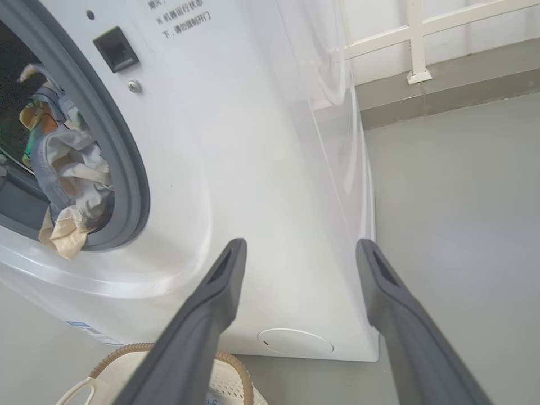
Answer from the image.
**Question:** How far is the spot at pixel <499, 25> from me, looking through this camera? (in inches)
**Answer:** Maybe 27.9 inches.

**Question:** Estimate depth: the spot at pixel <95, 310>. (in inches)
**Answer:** Depth: 17.1 inches.

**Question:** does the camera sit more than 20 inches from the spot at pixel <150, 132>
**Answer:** No

